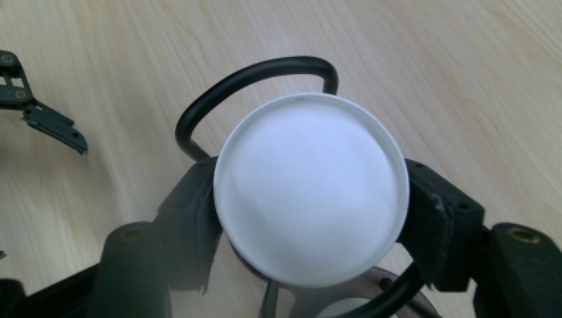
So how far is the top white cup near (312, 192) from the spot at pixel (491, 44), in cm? Around 25.7cm
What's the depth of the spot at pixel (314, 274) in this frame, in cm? Around 7.2cm
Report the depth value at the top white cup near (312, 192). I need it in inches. Around 3.0in
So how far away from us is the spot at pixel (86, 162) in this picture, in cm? Around 23.7cm
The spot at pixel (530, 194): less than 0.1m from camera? No
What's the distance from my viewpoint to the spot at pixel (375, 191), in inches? Around 3.0in
